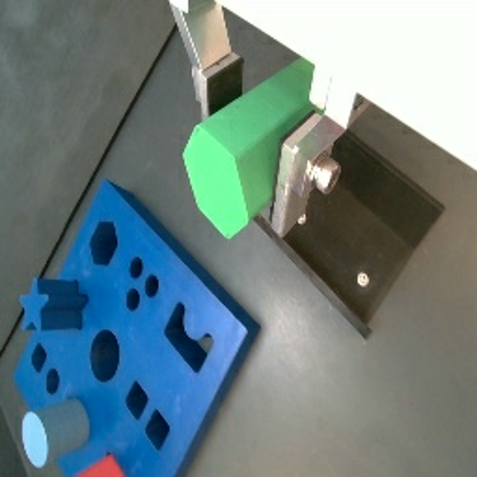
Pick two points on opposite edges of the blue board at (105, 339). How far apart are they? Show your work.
Actual size ≈ 21.4 cm
Opposite edges: (32, 288), (212, 414)
Size in pixels = √((212 − 32)² + (414 − 288)²) = 220 px
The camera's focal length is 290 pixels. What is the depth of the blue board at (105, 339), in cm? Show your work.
Depth = focal length × actual size ÷ size in pixels = 290 × 21.4 ÷ 220 = 28.2 cm
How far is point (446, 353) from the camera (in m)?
0.258
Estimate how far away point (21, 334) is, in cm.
44.7
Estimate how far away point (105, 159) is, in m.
0.429
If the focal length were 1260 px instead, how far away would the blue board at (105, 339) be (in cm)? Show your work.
Depth = focal length × actual size ÷ size in pixels = 1260 × 21.4 ÷ 220 = 122.6 cm
